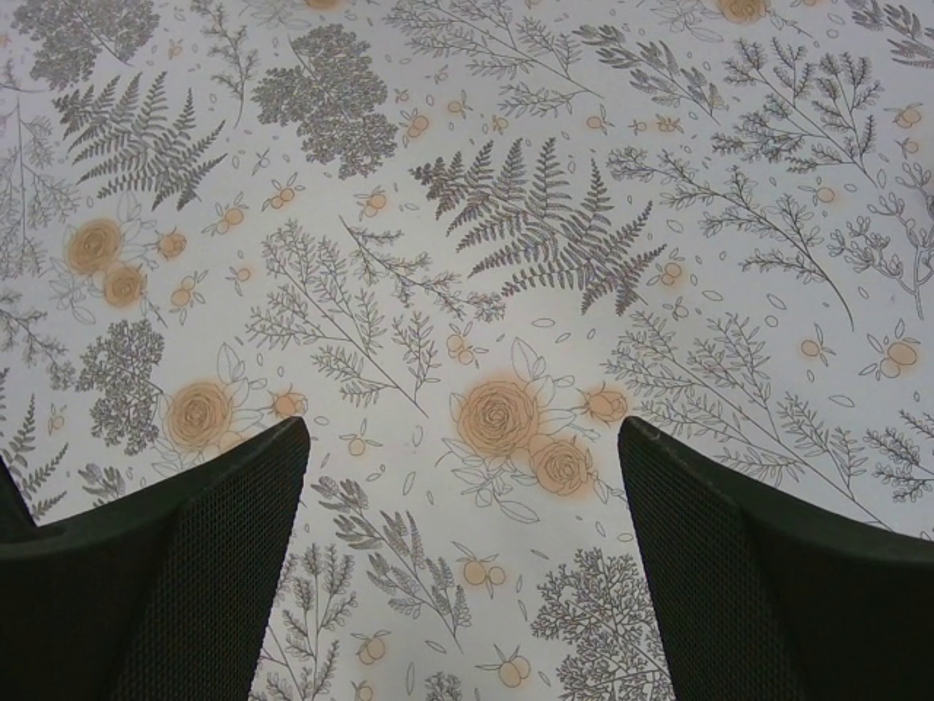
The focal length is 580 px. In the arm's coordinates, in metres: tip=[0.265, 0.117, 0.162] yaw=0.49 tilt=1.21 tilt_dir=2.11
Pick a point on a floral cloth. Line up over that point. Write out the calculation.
Floral cloth: at (461, 234)
Spot straight below the gripper: (506, 490)
Gap right in the picture ≈ -0.023 m
Gap up in the picture ≈ 0.146 m
Picture right, in the arm's axes = (cos(yaw), sin(yaw)) = (cos(0.49), sin(0.49)) = (0.882, 0.471)
Picture up, in the arm's axes = (-sin(yaw), cos(yaw)) = (-0.471, 0.882)
Move = gap right × picture right + gap up × picture up = -0.023 × (0.882, 0.471) + 0.146 × (-0.471, 0.882) = (-0.089, 0.118) m
Goal = tip + move = (0.265, 0.117) + (-0.089, 0.118) = (0.176, 0.235) m
Distance to move = √((-0.089)² + 0.118²) = 0.148 m
Lined up before the move (within 0.02 m)? 0.148 ≥ 0.02, so no
